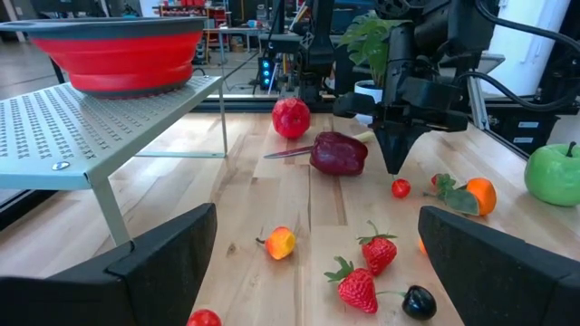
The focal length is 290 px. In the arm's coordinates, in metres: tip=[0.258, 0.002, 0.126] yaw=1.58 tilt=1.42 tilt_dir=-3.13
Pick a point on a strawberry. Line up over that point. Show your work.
Strawberry: pixel (357, 294)
Spot straight below the gripper: below the image
Offset right in the image ~ 0.041 m
Offset up in the image ~ 0.071 m
Image right, in the arm's axes = (cos(yaw), sin(yaw)) = (cos(1.58), sin(1.58)) = (-0.009, 1.000)
Image up, in the arm's axes = (-sin(yaw), cos(yaw)) = (-1.000, -0.009)
Move = offset right * image right + offset up * image up = 0.041 * (-0.009, 1.000) + 0.071 * (-1.000, -0.009) = (-0.071, 0.040) m
Target = tip + move = (0.258, 0.002) + (-0.071, 0.040) = (0.187, 0.042) m
Distance to move = sqrt((-0.071)**2 + 0.040**2) = 0.081 m
Lined up before moving (within 0.02 m)? 0.081 >= 0.02, so no
